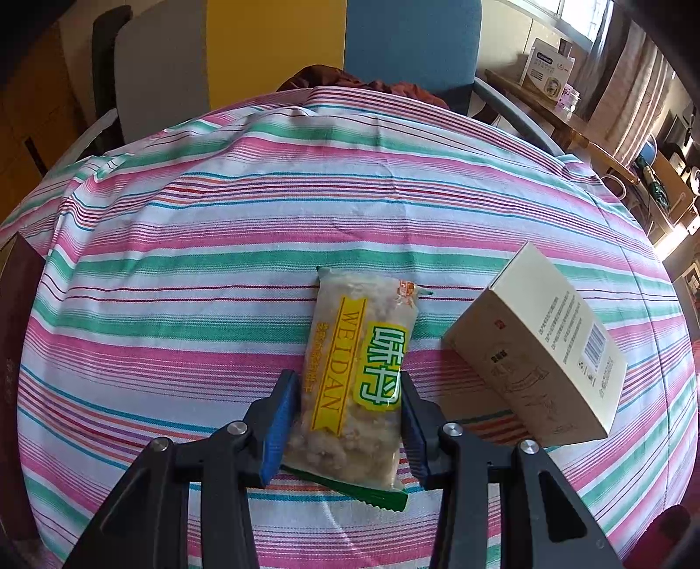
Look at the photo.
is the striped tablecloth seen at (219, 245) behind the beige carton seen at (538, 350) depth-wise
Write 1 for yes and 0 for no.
1
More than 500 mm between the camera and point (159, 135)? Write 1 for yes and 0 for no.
0
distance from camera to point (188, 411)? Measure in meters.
roughly 0.109 m
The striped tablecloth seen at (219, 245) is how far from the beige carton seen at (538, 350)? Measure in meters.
roughly 0.181 m
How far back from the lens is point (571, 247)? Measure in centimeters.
roughly 18.6 cm
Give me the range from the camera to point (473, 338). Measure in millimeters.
roughly 118 mm
